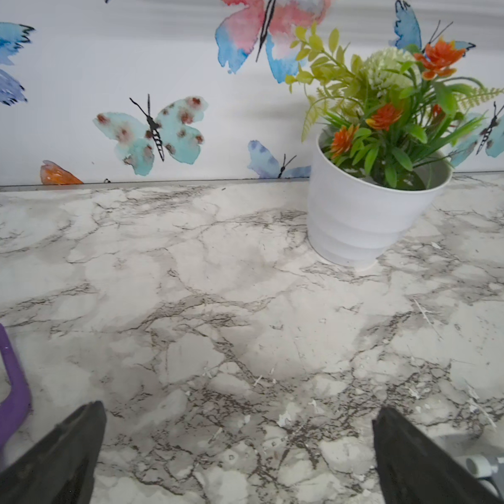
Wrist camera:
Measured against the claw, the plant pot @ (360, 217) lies right.
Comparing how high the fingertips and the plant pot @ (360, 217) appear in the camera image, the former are lower.
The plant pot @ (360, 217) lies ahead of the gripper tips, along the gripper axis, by 19.0 cm.
